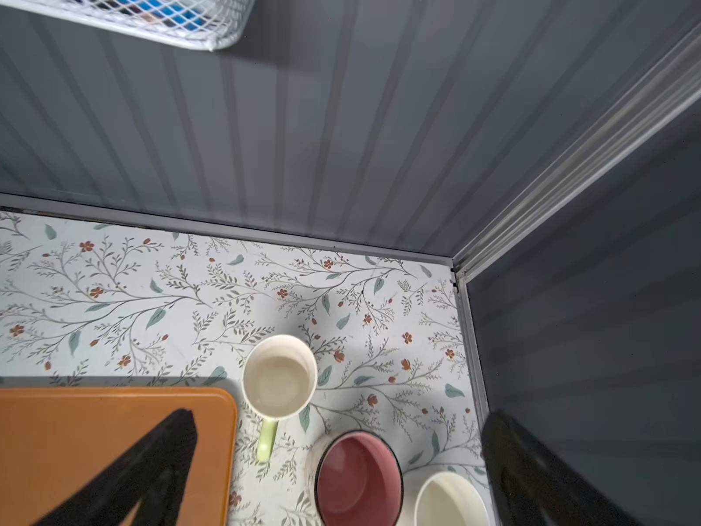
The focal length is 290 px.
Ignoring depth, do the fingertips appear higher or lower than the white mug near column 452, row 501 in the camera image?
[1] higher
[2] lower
[1] higher
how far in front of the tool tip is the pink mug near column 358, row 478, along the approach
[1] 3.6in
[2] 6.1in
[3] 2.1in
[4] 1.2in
[2] 6.1in
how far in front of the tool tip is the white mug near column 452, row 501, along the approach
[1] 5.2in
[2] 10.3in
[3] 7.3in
[1] 5.2in
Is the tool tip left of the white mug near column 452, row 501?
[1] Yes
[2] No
[1] Yes
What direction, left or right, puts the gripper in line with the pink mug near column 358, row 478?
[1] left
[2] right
[2] right
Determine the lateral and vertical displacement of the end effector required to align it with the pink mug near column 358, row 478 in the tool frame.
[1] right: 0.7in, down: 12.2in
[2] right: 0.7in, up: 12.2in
[1] right: 0.7in, down: 12.2in
